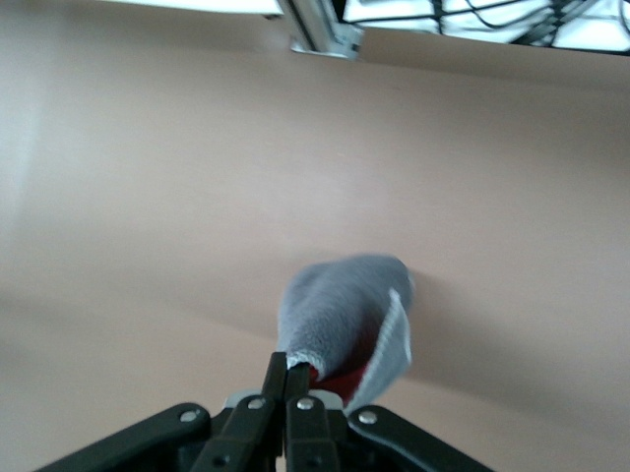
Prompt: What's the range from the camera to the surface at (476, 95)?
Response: 43.5cm

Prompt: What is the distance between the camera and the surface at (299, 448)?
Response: 9.0cm

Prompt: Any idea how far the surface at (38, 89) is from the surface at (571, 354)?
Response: 81.5cm

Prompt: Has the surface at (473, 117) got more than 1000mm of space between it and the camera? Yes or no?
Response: no

